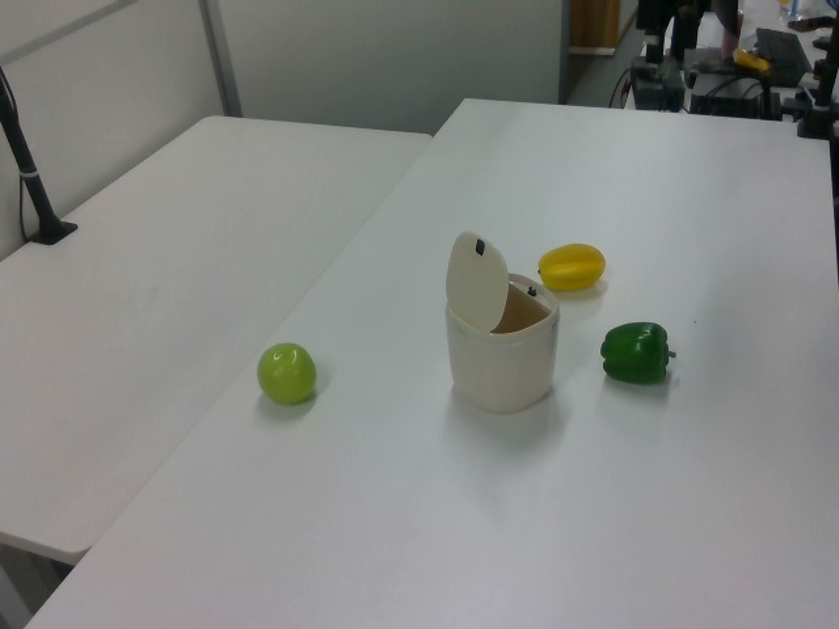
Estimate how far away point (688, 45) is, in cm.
109.3
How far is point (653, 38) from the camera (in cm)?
101.8
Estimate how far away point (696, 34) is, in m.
1.079
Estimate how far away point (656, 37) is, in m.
1.014
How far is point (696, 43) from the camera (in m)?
1.085
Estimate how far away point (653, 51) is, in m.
1.026
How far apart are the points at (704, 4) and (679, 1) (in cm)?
8.7
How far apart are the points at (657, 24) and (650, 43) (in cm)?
3.2
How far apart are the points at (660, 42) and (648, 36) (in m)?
0.017
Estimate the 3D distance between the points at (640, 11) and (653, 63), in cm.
7.3
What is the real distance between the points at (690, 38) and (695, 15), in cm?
3.1
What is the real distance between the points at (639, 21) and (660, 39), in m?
0.039
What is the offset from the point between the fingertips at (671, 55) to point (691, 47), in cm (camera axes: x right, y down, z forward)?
3.4, -1.8, 2.2
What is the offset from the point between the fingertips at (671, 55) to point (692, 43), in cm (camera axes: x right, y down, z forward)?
3.4, -2.2, 1.9
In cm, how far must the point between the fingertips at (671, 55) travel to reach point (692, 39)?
4.6
